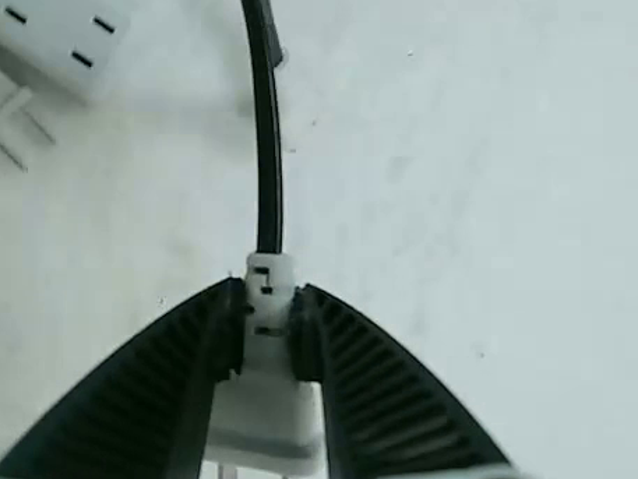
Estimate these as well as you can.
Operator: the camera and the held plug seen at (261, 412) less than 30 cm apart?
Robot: yes
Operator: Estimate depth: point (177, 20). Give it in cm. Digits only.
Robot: 21.3
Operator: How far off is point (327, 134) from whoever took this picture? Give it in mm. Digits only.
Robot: 229
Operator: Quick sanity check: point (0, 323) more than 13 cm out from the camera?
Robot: yes
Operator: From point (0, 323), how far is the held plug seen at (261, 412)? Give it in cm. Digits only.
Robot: 12.0
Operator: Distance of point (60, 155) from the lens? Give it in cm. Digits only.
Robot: 20.7
